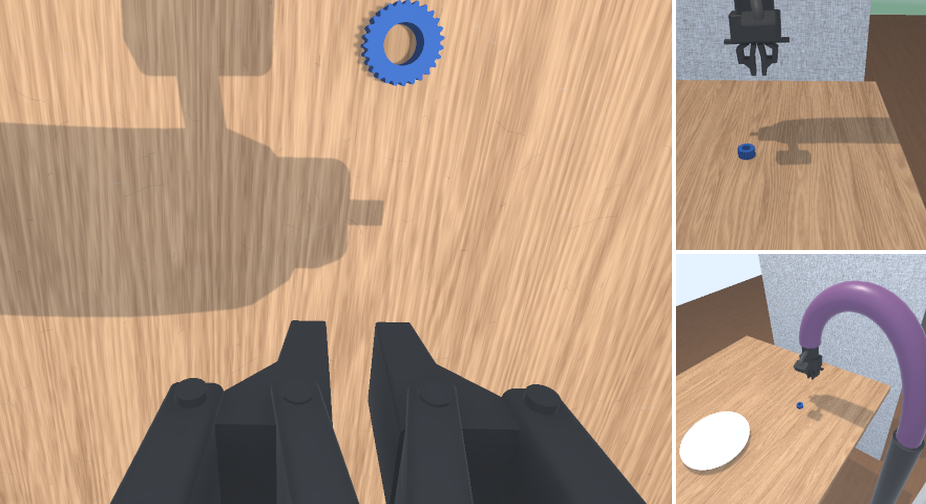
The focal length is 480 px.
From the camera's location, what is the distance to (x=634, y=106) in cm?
18.5

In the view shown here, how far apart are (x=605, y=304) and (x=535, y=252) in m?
0.042

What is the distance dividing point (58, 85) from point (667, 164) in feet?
0.762

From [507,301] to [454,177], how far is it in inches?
2.44

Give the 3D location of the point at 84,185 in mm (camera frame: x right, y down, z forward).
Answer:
(-102, -27, 187)

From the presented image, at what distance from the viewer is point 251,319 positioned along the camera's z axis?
21.3cm

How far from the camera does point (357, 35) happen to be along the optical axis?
17.1cm

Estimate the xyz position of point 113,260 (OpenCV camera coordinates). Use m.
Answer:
(-0.096, 0.004, 0.200)

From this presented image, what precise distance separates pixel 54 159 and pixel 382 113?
130mm

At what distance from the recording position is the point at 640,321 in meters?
0.221

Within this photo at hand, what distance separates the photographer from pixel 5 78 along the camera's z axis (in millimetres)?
170

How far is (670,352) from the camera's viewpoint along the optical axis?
228 mm

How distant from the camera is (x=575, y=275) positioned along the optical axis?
0.692 ft

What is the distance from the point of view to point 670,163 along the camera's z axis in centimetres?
19.4

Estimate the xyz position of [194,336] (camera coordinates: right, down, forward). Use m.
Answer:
(-0.065, 0.039, 0.216)

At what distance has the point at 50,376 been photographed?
221 millimetres
